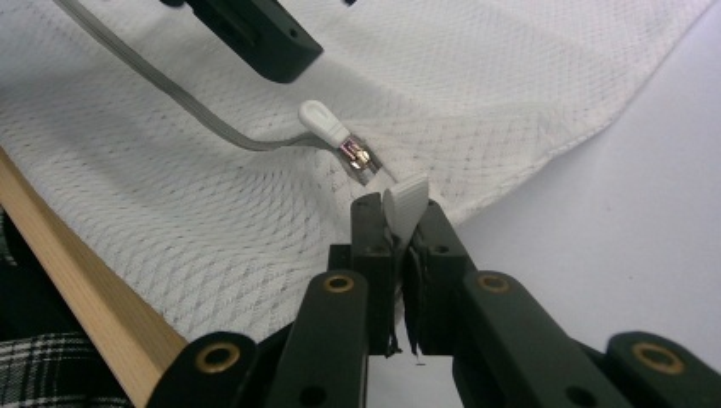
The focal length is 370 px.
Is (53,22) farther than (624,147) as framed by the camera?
Yes

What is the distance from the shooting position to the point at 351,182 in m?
0.176

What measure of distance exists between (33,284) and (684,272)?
1.168 feet

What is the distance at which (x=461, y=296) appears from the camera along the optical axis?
0.071 meters

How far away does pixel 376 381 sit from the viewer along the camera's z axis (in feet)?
0.491

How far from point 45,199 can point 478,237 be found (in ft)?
0.778

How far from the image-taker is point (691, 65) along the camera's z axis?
24.4cm

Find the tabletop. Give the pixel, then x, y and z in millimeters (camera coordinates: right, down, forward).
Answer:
(647, 211), at (145, 4, 186)

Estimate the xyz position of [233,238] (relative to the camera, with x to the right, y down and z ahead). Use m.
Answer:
(-0.061, 0.017, 0.178)

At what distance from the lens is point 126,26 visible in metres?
0.274

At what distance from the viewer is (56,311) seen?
0.707 ft

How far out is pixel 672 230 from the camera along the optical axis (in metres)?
0.180

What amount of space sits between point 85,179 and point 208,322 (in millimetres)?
126

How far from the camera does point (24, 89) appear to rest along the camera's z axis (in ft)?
0.801

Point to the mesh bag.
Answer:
(512, 77)

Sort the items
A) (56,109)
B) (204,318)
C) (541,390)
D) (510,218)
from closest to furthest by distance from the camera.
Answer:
(541,390)
(204,318)
(510,218)
(56,109)

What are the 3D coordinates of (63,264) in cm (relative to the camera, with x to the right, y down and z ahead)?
(-15.1, 3.1, 18.7)

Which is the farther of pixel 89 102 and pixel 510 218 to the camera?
pixel 89 102
